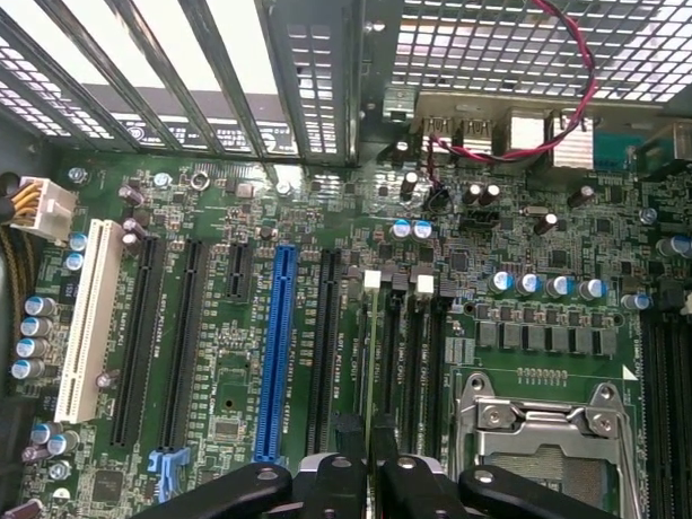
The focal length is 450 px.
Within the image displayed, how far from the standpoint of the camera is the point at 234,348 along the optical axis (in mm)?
196

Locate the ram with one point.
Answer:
(373, 360)

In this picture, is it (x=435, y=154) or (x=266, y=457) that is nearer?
(x=266, y=457)

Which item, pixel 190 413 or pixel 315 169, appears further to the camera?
pixel 315 169

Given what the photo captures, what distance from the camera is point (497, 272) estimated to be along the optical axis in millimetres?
202

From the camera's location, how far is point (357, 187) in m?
0.210

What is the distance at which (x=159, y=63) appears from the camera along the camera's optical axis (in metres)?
0.143

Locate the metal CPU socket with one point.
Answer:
(541, 433)

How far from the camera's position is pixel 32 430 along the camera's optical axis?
18.3 centimetres

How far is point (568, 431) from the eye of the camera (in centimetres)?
18.2

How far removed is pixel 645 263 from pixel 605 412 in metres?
0.071

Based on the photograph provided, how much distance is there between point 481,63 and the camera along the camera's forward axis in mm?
162

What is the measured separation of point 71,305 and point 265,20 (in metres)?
0.155

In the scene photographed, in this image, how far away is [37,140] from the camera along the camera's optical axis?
0.204 meters

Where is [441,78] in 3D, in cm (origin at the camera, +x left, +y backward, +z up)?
(-3.7, -17.2, 7.0)

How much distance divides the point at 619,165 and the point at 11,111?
0.883 feet

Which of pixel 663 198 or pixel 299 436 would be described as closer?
pixel 299 436

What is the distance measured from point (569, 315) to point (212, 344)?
15.9 centimetres

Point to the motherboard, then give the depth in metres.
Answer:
[209,213], 0.208 metres

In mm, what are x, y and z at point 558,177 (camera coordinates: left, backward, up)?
(-92, -193, 35)
